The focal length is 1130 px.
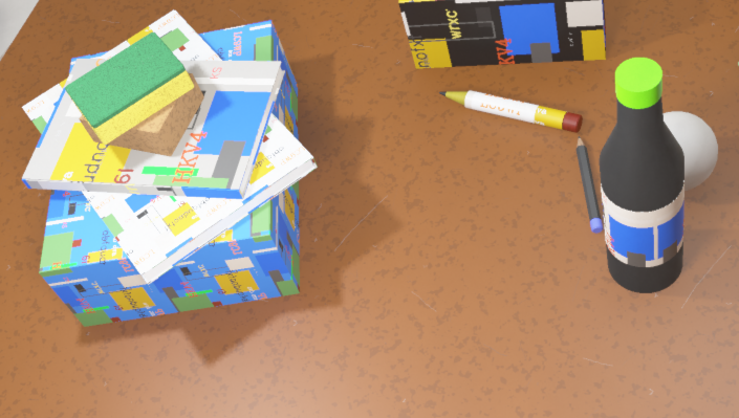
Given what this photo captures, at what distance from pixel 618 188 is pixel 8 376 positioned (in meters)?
0.553

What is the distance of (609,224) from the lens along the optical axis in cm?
85.6

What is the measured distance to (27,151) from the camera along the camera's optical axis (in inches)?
45.16

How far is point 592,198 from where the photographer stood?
95.8 centimetres

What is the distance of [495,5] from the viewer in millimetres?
1014

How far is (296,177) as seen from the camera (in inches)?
36.52

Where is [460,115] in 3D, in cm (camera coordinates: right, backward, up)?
(8.5, -105.3, 8.7)

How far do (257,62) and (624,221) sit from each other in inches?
13.69

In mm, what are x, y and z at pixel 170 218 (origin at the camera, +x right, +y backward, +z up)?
(-161, -915, -8)

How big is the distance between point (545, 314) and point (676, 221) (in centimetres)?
13.7

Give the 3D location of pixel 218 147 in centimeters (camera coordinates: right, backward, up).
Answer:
(-12.4, -93.1, 5.1)

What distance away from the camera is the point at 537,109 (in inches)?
40.02

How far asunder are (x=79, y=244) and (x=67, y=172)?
6.3 cm

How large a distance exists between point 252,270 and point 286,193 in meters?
0.084

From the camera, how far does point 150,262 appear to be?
2.931 feet

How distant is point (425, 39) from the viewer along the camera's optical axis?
41.80 inches

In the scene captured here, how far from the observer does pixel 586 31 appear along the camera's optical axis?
3.369 ft

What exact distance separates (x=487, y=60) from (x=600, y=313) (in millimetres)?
291
